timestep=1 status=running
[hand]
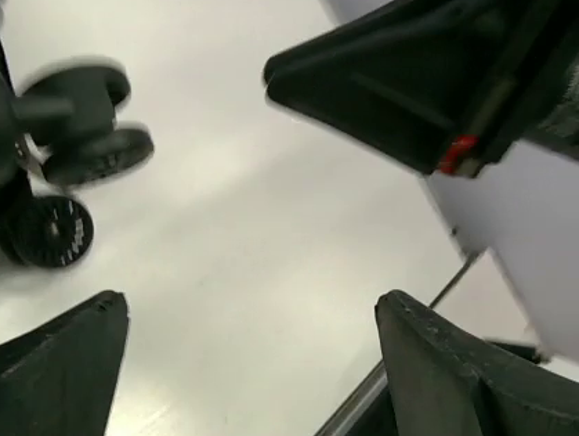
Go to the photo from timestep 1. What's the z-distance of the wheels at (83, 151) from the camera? 24.1 cm
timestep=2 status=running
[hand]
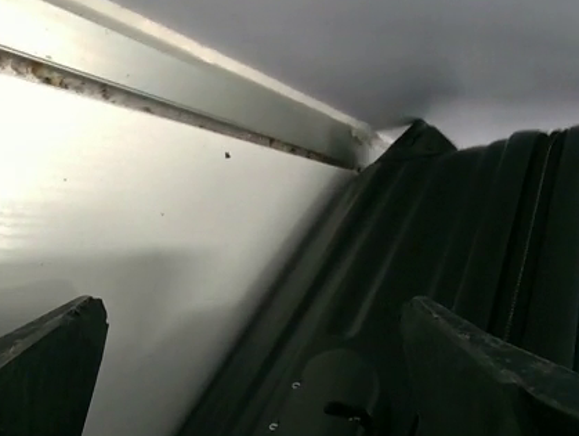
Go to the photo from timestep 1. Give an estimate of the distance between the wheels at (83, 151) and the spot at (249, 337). 27.3 cm
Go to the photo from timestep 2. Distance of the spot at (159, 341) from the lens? 18.9 cm
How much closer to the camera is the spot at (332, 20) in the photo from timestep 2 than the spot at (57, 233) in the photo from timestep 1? 16.9 cm
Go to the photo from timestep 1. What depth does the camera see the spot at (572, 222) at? 67.5 cm
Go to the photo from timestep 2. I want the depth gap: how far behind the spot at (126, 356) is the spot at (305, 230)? 10.7 cm
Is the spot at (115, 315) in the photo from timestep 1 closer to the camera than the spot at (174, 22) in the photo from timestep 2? yes
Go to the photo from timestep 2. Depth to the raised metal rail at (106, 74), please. 17.2 cm
